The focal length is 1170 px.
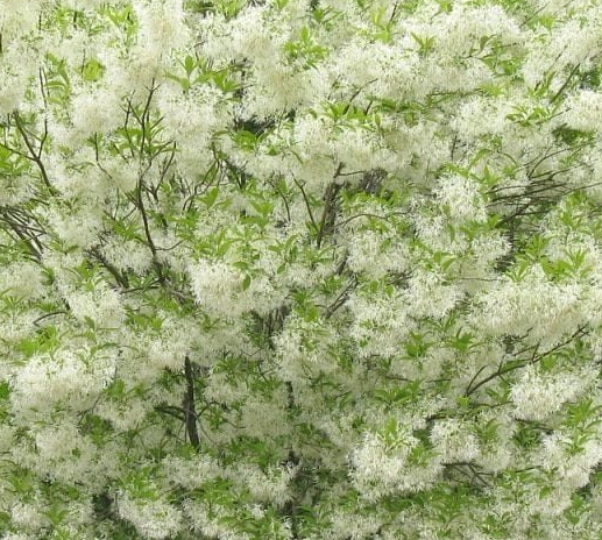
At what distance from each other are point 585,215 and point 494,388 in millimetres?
1129

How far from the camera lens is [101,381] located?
5.87 m

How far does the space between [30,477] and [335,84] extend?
8.98 feet

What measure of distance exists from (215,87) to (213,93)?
0.11 metres

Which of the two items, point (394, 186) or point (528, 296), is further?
point (394, 186)

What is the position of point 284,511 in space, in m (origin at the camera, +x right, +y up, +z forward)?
(-0.10, -1.41, 6.81)

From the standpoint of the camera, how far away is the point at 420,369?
608 cm

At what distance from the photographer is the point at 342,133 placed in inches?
237

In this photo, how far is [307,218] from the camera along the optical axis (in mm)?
6857

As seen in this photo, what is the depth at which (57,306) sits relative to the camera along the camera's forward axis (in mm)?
6706

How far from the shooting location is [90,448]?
639cm

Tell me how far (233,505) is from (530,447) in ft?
5.20

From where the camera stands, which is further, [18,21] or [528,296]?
[18,21]

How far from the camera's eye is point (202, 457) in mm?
6420

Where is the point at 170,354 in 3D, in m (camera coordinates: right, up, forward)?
(-0.67, -0.44, 6.06)

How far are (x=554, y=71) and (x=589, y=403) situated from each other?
197 centimetres

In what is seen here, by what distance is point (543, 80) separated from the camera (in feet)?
21.2

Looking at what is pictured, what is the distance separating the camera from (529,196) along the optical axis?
6941 millimetres

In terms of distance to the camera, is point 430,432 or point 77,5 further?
point 77,5

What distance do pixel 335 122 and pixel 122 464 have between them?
227cm

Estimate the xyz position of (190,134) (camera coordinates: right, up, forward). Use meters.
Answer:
(-0.57, 0.70, 6.11)
